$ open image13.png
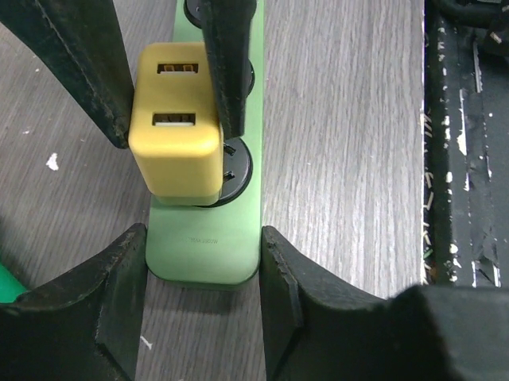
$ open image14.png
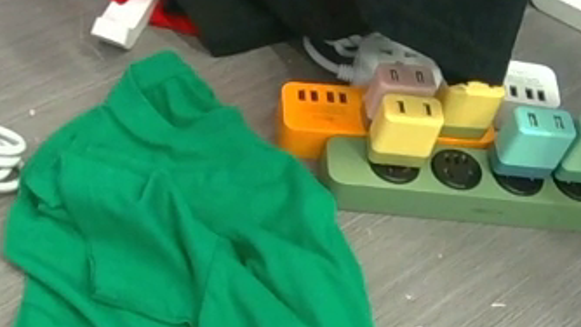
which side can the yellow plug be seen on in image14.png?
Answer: right
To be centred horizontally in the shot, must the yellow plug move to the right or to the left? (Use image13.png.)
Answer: right
